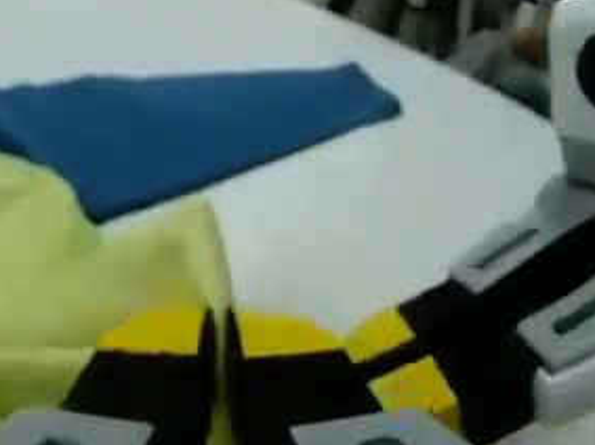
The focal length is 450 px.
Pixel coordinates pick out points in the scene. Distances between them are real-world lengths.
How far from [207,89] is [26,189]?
0.590 ft

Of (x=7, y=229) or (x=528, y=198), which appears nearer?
(x=7, y=229)

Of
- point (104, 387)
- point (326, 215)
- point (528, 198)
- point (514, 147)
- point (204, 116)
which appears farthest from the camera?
point (514, 147)

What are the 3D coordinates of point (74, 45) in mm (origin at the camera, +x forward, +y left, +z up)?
(329, 192, 149)

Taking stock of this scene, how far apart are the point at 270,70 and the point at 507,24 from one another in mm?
1563

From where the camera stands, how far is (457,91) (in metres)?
0.479

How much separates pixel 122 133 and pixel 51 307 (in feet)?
0.471

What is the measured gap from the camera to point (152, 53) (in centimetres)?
35.5

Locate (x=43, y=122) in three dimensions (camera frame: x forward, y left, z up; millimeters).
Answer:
(250, 164, 59)

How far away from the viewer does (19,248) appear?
177 mm

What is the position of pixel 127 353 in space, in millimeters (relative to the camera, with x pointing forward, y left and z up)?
(86, 33, -29)

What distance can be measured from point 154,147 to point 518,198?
11.72 inches

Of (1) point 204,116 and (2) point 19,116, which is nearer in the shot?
(2) point 19,116

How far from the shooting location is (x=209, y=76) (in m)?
0.349

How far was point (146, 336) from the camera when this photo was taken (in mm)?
93

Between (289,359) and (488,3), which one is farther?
(488,3)

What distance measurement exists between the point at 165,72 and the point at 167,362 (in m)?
0.305

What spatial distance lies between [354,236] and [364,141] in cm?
10.6

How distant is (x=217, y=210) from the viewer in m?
0.254

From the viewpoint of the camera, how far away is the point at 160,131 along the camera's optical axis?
282mm

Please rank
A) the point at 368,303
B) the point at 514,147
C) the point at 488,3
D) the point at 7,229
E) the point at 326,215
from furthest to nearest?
the point at 488,3
the point at 514,147
the point at 326,215
the point at 368,303
the point at 7,229

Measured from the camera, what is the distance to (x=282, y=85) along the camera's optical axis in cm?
37.2

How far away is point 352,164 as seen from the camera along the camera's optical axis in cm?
32.2
